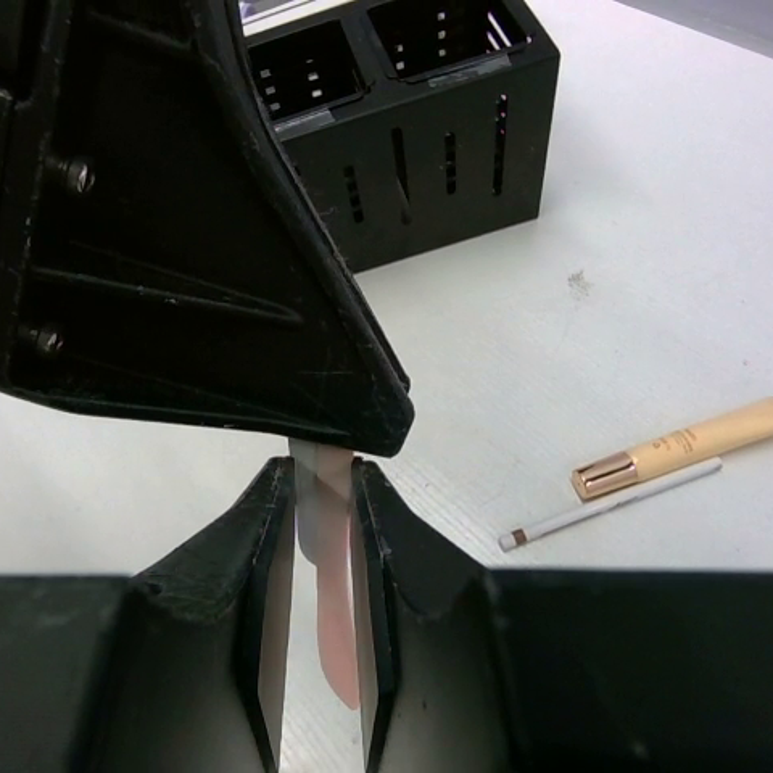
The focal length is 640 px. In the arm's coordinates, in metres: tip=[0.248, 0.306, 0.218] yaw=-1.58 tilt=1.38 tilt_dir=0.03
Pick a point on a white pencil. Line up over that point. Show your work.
White pencil: at (661, 483)
Going straight down, the gripper lands at: (321, 472)
Error right in the picture ≈ 0.144 m
Error up in the picture ≈ 0.068 m
Picture right, in the arm's axes = (cos(yaw), sin(yaw)) = (cos(-1.58), sin(-1.58)) = (-0.009, -1.000)
Picture up, in the arm's axes = (-sin(yaw), cos(yaw)) = (1.000, -0.009)
Move = error right · picture right + error up · picture up = 0.144 · (-0.009, -1.000) + 0.068 · (1.000, -0.009) = (0.067, -0.145) m
New position = tip + move = (0.248, 0.306) + (0.067, -0.145) = (0.315, 0.161) m
Length of the move = √(0.067² + (-0.145)²) = 0.160 m
Lined up before the move (within 0.02 m)? 0.160 ≥ 0.02, so no
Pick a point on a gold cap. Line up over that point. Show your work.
Gold cap: at (611, 474)
Going straight down, the gripper lands at: (321, 472)
Error right in the picture ≈ 0.117 m
Error up in the picture ≈ 0.072 m
Picture right, in the arm's axes = (cos(yaw), sin(yaw)) = (cos(-1.58), sin(-1.58)) = (-0.009, -1.000)
Picture up, in the arm's axes = (-sin(yaw), cos(yaw)) = (1.000, -0.009)
Move = error right · picture right + error up · picture up = 0.117 · (-0.009, -1.000) + 0.072 · (1.000, -0.009) = (0.071, -0.118) m
New position = tip + move = (0.248, 0.306) + (0.071, -0.118) = (0.319, 0.188) m
Length of the move = √(0.071² + (-0.118)²) = 0.138 m
Lined up before the move (within 0.02 m)? 0.138 ≥ 0.02, so no
